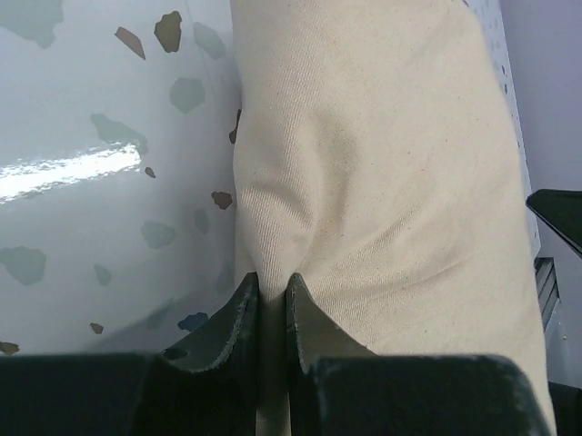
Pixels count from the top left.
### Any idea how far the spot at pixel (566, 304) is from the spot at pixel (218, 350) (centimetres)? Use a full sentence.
The spot at pixel (566, 304) and the spot at pixel (218, 350) are 71.8 cm apart.

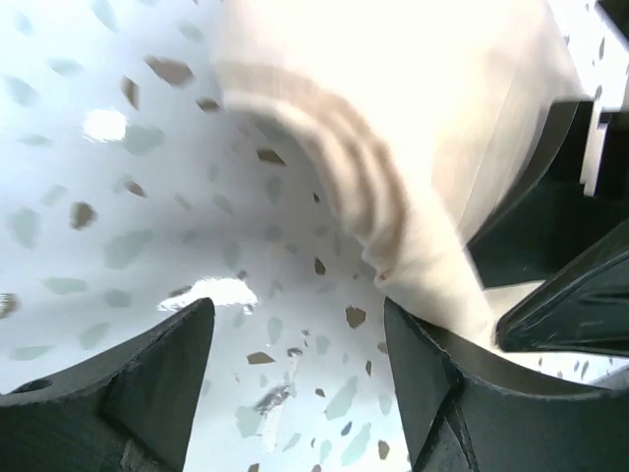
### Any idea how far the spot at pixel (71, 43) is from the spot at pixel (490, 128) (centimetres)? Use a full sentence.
The spot at pixel (71, 43) and the spot at pixel (490, 128) are 21.1 cm apart.

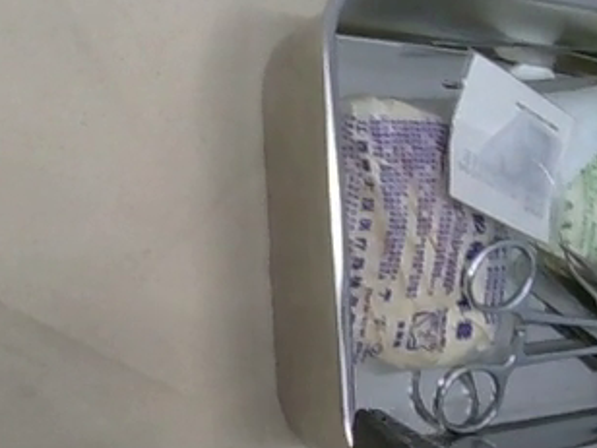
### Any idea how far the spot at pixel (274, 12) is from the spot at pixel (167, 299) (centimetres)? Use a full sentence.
The spot at pixel (274, 12) and the spot at pixel (167, 299) are 10.3 cm apart.

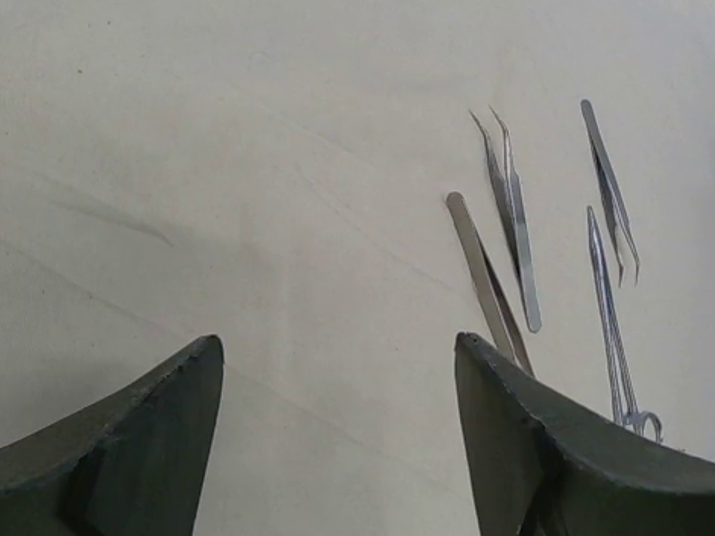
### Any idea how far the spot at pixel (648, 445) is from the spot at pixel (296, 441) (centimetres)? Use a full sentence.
The spot at pixel (648, 445) and the spot at pixel (296, 441) are 15.4 cm apart.

